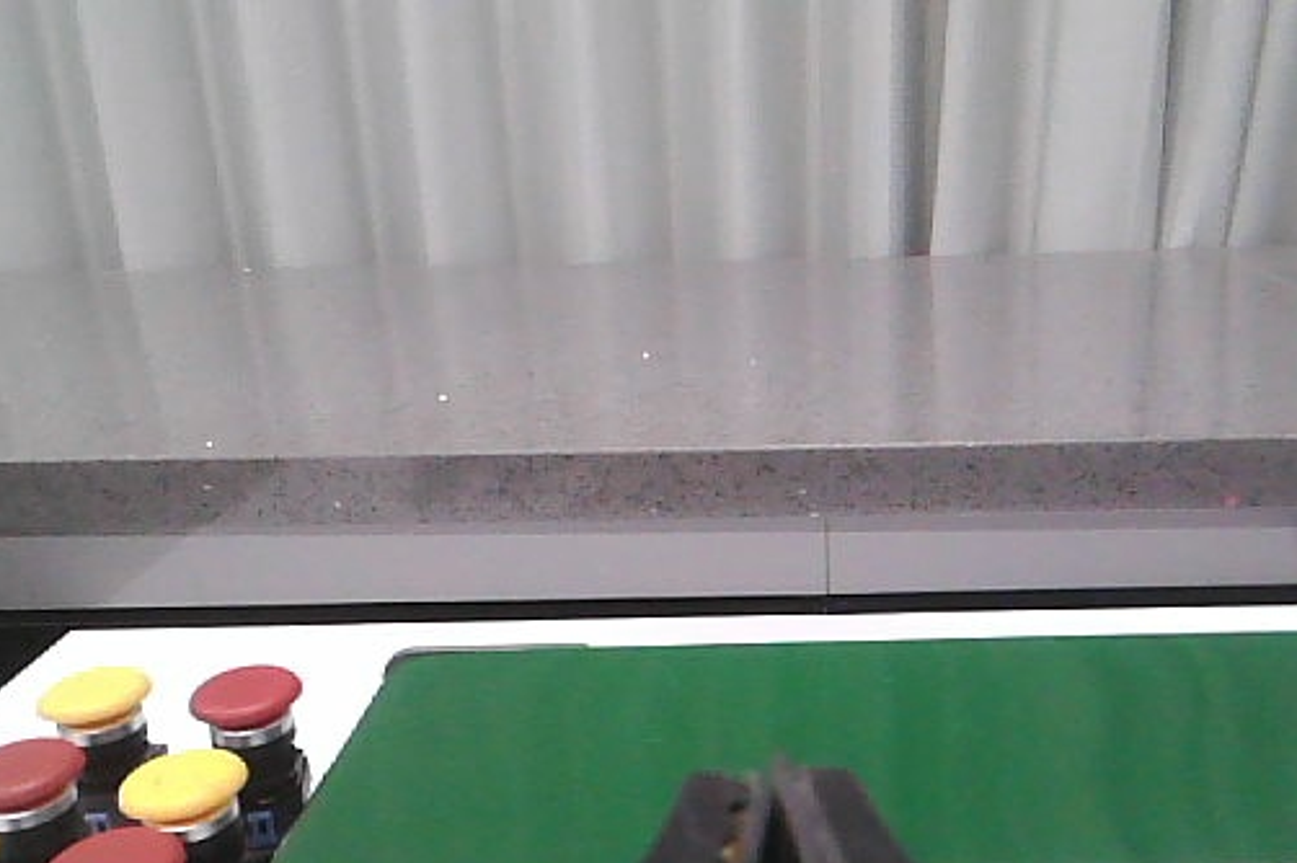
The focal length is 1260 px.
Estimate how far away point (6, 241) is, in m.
1.164
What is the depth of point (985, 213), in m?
1.195
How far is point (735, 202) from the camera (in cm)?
117.2
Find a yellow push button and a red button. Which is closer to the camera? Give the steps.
Yellow push button: at (102, 696), depth: about 46.3 cm
Red button: at (16, 776), depth: about 41.3 cm
Compare the depths: 41.3 < 46.3
Answer: red button
